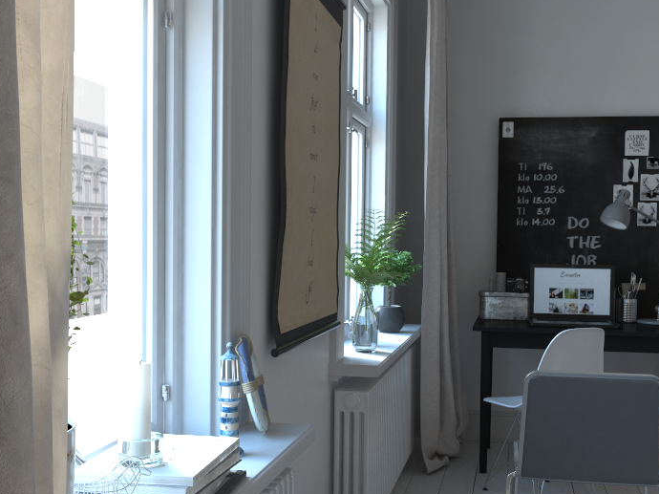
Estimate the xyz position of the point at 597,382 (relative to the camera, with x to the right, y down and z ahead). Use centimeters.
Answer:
(83, 42, 257)

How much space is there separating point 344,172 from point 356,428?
0.94 m

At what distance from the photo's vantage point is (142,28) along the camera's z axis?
181cm

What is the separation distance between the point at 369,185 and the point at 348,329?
2.74 ft

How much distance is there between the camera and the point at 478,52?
4997 millimetres

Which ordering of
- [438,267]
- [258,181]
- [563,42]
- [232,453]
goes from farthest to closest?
[563,42], [438,267], [258,181], [232,453]

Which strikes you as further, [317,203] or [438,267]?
[438,267]

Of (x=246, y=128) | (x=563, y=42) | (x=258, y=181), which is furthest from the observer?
(x=563, y=42)

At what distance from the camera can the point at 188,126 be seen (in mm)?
1887

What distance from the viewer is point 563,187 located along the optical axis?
15.9 ft

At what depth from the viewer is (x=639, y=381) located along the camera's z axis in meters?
2.53

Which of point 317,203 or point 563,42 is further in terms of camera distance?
point 563,42

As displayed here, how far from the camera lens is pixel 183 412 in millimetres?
1896

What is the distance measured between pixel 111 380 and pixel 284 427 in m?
0.48

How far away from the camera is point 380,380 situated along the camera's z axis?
3277mm

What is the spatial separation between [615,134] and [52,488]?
4533 millimetres

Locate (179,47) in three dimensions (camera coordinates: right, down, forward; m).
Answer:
(-0.33, -0.43, 1.87)

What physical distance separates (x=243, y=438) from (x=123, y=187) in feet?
2.01

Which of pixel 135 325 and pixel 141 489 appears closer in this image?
pixel 141 489

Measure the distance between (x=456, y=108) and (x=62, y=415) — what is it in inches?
173

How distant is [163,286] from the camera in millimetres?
1865

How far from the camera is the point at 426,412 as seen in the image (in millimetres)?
4292

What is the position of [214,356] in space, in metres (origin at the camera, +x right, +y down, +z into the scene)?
(-0.26, 0.25, 1.90)
